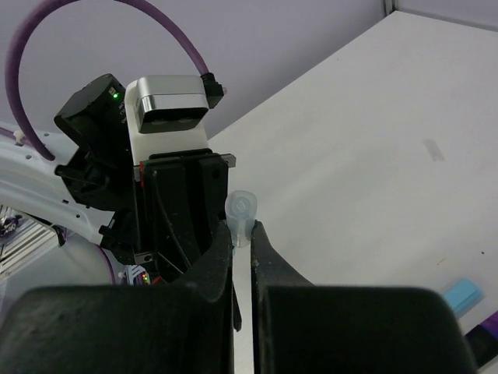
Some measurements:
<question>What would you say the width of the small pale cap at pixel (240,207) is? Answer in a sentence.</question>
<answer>My estimate is 1.2 cm.</answer>
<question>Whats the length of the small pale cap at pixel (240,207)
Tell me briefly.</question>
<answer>Roughly 2.6 cm.</answer>
